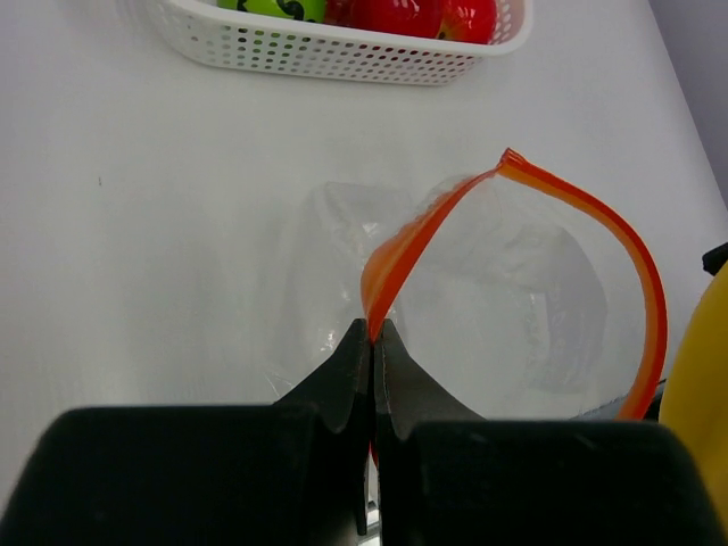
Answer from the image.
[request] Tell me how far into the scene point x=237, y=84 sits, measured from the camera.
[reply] That's 0.371 meters.
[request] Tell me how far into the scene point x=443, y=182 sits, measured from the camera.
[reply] That's 0.426 meters.
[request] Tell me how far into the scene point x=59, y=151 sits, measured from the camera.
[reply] That's 0.309 meters.
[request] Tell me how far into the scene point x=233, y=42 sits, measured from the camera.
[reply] That's 0.326 meters.
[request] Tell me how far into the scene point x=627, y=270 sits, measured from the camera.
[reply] That's 0.503 meters.
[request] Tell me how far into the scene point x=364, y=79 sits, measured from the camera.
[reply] That's 0.407 meters.
